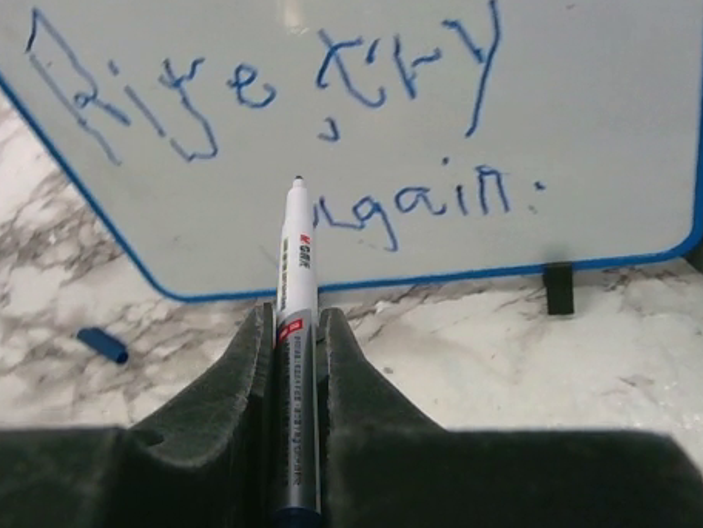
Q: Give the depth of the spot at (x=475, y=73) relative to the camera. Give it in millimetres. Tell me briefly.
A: Its depth is about 233 mm.
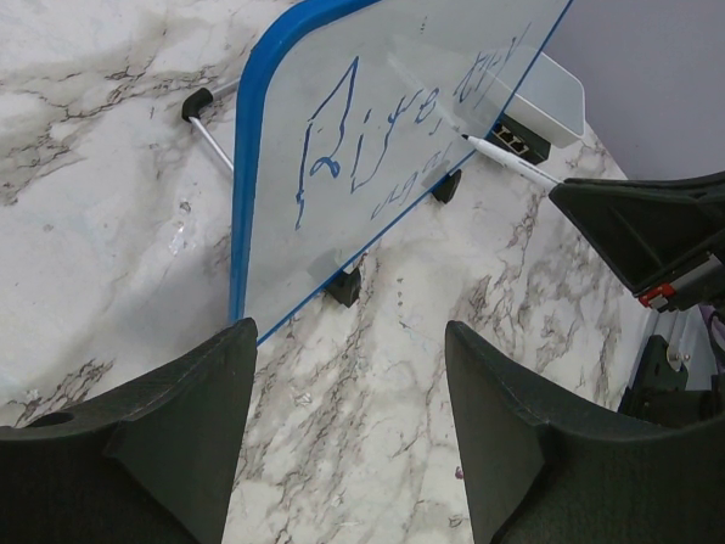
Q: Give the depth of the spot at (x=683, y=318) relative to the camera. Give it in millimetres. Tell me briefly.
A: Its depth is about 583 mm.
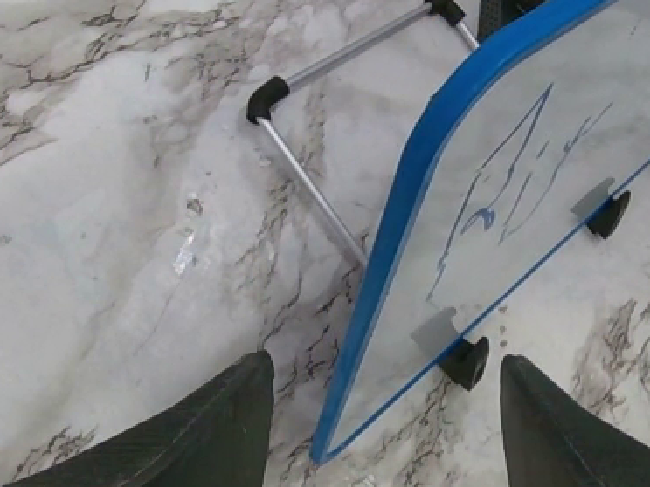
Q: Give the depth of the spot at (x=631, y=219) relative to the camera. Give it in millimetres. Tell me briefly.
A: Its depth is about 416 mm.
